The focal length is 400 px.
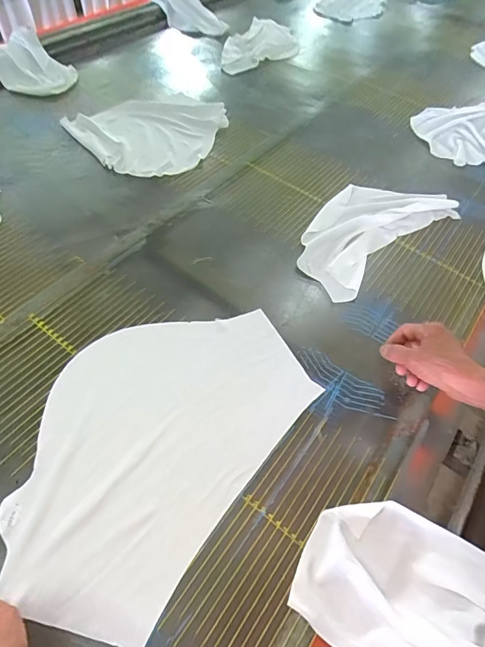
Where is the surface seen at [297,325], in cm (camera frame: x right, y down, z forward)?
(7.9, 0.3, 57.0)

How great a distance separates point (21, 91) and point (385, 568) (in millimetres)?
1088

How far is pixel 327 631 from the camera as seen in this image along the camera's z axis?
37.2 cm

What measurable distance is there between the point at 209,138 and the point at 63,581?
771mm

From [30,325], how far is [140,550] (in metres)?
0.325

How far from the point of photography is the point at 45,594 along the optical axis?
37.1 centimetres

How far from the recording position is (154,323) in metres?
0.546

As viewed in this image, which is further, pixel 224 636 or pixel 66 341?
pixel 66 341

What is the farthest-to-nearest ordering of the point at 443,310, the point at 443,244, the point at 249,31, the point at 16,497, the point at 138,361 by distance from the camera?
1. the point at 249,31
2. the point at 443,244
3. the point at 443,310
4. the point at 138,361
5. the point at 16,497

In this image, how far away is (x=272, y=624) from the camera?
0.377 metres

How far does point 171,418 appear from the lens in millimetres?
473

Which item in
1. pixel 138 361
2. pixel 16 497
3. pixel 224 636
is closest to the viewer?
pixel 224 636

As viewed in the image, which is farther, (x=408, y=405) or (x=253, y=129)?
(x=253, y=129)

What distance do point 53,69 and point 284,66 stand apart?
1.884 feet

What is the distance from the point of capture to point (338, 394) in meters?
0.513

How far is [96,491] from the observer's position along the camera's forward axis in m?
0.422

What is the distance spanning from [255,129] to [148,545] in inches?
30.98

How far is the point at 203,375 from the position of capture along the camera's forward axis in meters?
0.510

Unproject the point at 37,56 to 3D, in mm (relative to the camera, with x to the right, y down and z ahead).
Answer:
(-472, -613, 912)

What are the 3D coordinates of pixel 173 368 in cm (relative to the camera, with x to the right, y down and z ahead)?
(-8.9, 5.7, 51.0)

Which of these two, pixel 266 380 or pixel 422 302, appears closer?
pixel 266 380

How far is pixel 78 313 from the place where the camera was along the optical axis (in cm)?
55.4

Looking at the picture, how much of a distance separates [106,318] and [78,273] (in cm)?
9.9
